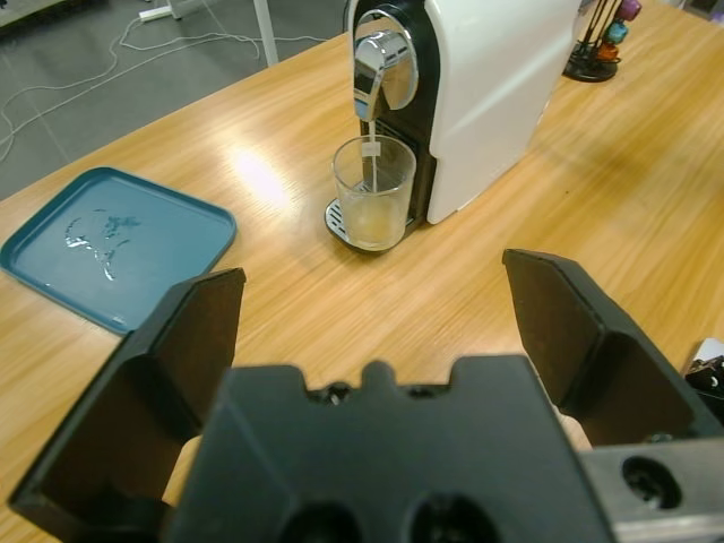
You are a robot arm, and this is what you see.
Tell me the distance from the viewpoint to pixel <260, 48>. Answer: 205.0 centimeters.
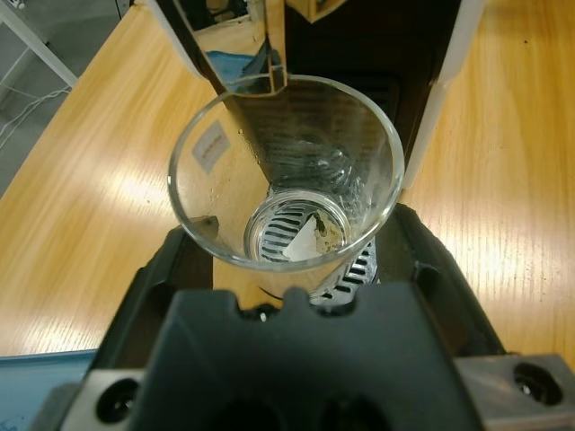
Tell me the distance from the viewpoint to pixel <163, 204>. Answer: 23.7 centimeters.
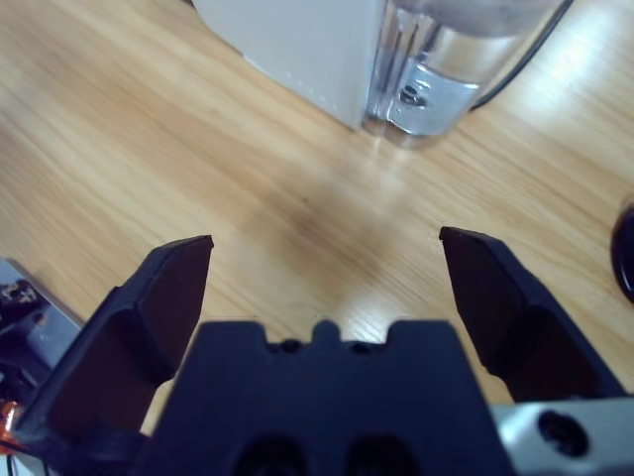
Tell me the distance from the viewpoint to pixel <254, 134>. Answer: 26.0 centimeters.
